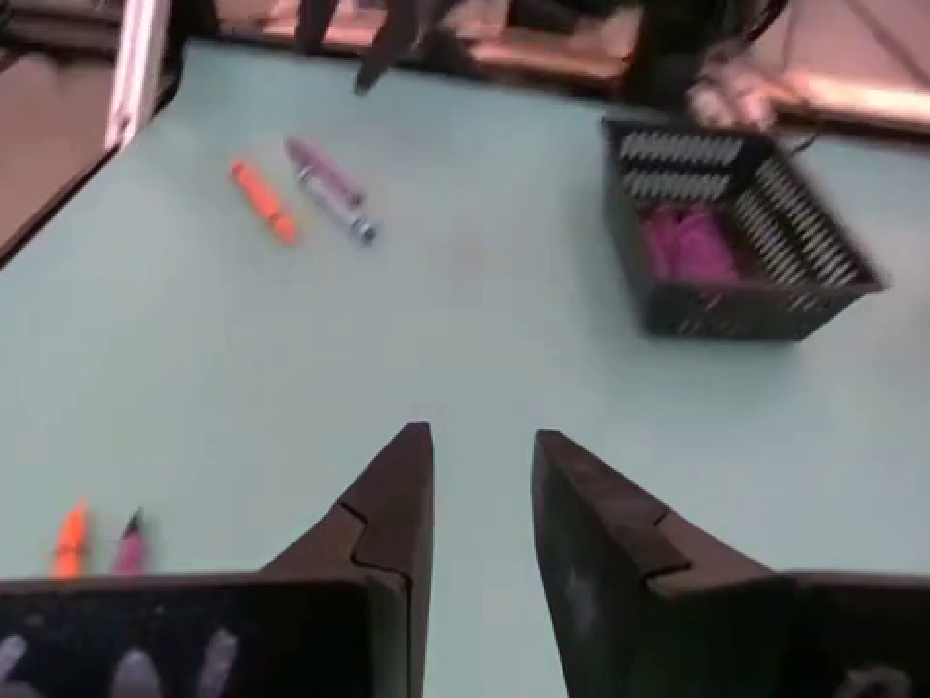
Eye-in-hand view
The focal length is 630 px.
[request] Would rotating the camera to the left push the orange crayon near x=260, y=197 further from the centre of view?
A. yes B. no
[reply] B
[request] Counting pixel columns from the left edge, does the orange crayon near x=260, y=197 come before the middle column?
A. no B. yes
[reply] B
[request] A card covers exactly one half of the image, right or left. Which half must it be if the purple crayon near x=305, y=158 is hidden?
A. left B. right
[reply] A
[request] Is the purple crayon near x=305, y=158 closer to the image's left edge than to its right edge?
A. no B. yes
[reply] B
